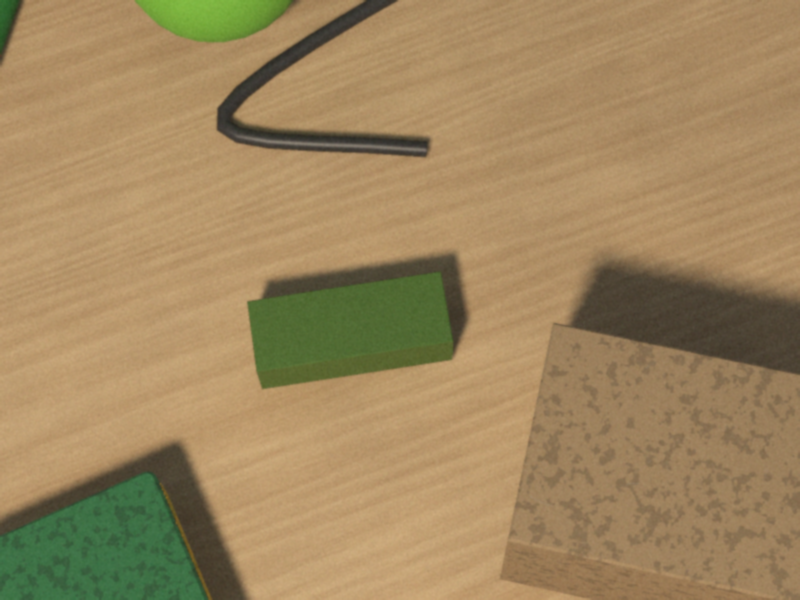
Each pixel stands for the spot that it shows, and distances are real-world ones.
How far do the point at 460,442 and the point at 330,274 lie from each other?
0.076 m

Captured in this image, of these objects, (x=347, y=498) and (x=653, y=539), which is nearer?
(x=653, y=539)

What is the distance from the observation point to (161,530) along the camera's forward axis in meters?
0.550

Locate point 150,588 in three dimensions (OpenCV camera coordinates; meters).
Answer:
(-0.079, 0.091, 0.544)

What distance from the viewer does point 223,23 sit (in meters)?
0.600

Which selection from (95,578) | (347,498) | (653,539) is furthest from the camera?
(347,498)

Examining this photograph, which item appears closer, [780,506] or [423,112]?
[780,506]

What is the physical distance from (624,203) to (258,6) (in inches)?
5.77

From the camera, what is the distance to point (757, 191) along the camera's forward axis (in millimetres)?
615

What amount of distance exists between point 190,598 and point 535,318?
0.154 metres

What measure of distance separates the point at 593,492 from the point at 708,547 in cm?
3.7

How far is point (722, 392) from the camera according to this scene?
52.3cm

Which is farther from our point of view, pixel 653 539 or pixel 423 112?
pixel 423 112

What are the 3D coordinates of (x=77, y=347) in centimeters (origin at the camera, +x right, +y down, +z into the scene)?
(-11.2, 1.7, 60.0)

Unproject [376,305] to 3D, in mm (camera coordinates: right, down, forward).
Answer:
(-8, 2, 580)

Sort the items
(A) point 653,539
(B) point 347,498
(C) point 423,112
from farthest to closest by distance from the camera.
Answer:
1. (C) point 423,112
2. (B) point 347,498
3. (A) point 653,539

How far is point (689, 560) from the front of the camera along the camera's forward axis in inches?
19.92

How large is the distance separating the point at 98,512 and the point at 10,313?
91mm

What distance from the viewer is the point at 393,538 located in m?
0.576

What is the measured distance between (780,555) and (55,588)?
224 millimetres

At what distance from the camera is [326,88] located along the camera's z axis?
631 mm

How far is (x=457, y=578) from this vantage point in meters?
0.571

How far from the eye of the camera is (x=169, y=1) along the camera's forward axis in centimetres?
59.4
